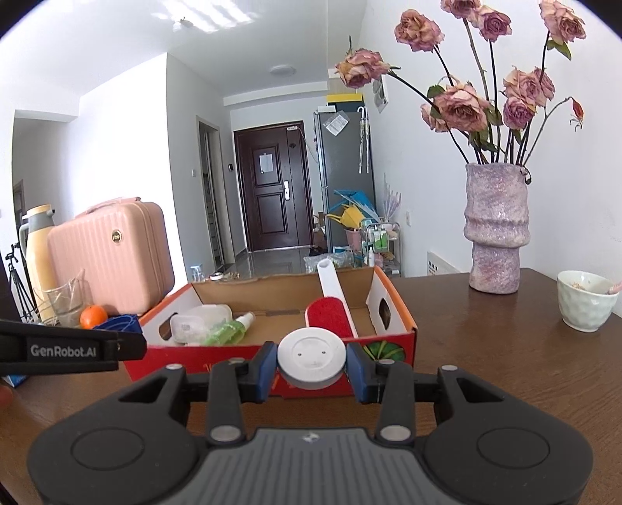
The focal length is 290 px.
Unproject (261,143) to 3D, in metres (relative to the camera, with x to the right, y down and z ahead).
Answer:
(-0.846, -2.285, 4.404)

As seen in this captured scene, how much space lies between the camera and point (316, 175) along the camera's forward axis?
14.912ft

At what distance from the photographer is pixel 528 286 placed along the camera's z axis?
0.483 m

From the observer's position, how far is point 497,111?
0.344m

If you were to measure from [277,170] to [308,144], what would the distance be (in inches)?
26.62

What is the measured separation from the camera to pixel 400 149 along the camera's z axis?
69.02 inches

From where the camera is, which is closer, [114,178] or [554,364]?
[554,364]

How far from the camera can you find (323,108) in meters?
2.691

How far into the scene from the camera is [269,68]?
121.13 inches

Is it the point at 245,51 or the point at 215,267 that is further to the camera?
the point at 215,267

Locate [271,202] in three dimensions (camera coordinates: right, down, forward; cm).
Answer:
(-68.0, -131.1, 470.5)

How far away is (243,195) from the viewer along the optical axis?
15.352ft

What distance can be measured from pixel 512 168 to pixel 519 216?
8.4cm

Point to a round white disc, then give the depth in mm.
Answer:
(311, 358), 142 mm

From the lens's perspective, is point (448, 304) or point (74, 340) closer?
point (74, 340)

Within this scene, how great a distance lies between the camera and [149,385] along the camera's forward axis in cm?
7.4

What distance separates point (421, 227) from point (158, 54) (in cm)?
311.2

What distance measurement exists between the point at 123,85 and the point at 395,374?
3.661 metres
